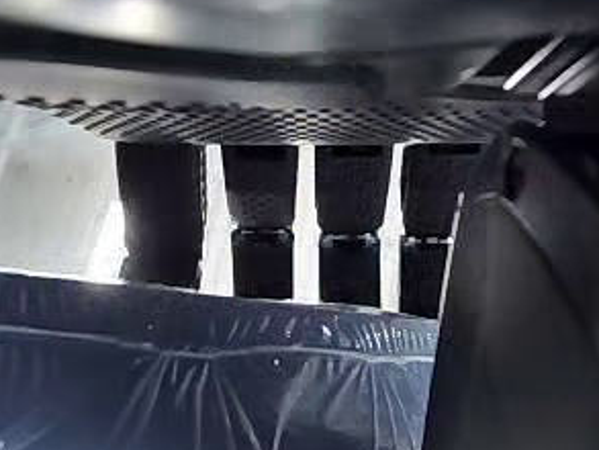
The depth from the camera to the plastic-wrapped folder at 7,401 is 0.079m.
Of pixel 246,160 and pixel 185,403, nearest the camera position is pixel 185,403.
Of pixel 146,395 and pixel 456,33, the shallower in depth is pixel 456,33.
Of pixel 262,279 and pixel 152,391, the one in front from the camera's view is pixel 152,391.
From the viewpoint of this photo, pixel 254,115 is 0.086m away.
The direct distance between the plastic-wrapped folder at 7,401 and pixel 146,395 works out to 0.018m.
